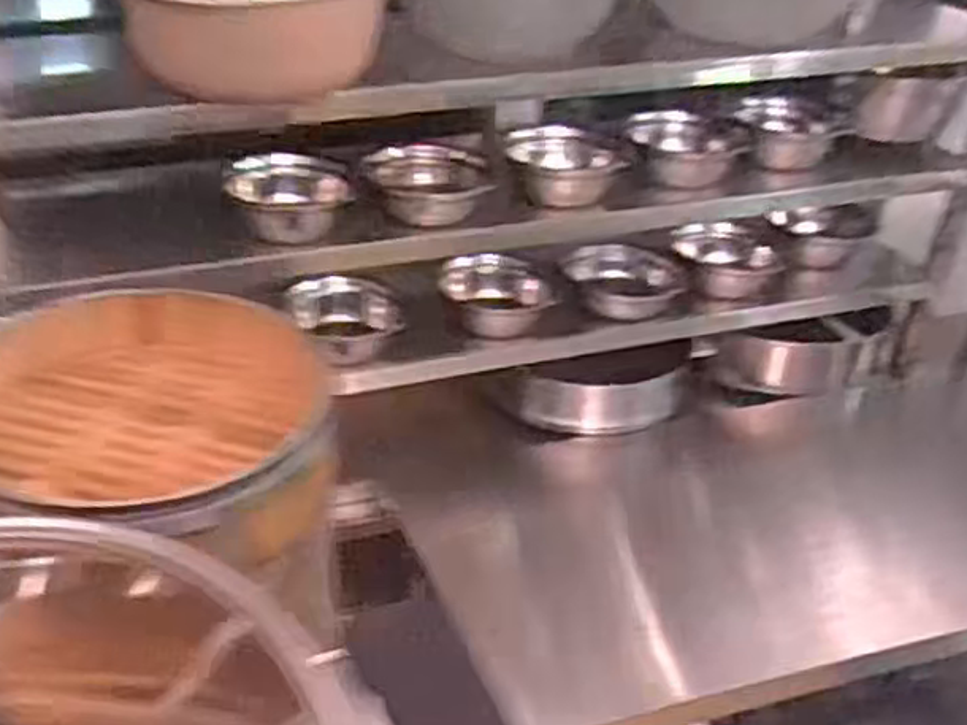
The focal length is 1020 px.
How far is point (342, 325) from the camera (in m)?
1.15
